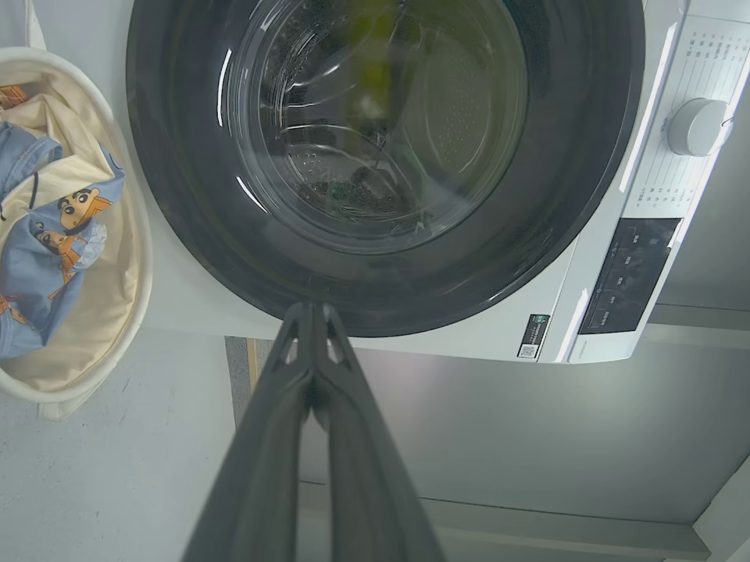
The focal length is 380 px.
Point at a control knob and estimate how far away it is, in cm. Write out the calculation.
Location: (693, 126)
Edge pixels: (696, 155), (704, 98)
Apparent size = √((704 - 696)² + (155 - 98)²) = 58 px
Real size ≈ 5.5 cm
Distance from the camera = focal length × real size / apparent size = 380 × 5.5 / 58 = 36.0 cm
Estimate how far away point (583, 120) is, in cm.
35.0
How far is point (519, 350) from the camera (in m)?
0.485
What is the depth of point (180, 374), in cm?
102.0
